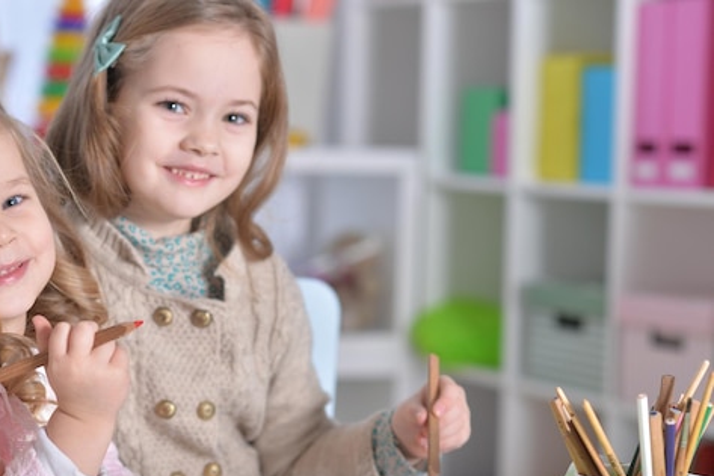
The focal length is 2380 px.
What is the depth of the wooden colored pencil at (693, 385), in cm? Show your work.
Edge pixels: (710, 361), (678, 408)
Real size across the line of sight ≈ 4.3 cm
Apparent size = √((710 - 678)² + (408 - 361)²) = 57 px
Distance = focal length × real size / apparent size = 2380 × 4.3 / 57 = 179.5 cm
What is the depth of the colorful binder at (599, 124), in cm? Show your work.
Edge pixels: (599, 64), (595, 183)
Real size across the line of sight ≈ 20.5 cm
Apparent size = √((599 - 595)² + (183 - 64)²) = 119 px
Distance = focal length × real size / apparent size = 2380 × 20.5 / 119 = 410.0 cm
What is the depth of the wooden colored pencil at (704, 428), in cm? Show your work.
Edge pixels: (712, 403), (690, 472)
Real size across the line of sight ≈ 5.4 cm
Apparent size = √((712 - 690)² + (472 - 403)²) = 72 px
Distance = focal length × real size / apparent size = 2380 × 5.4 / 72 = 178.5 cm
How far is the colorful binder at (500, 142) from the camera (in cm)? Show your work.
Edge pixels: (501, 109), (500, 176)
Real size across the line of sight ≈ 12.8 cm
Apparent size = √((501 - 500)² + (176 - 109)²) = 67 px
Distance = focal length × real size / apparent size = 2380 × 12.8 / 67 = 454.7 cm
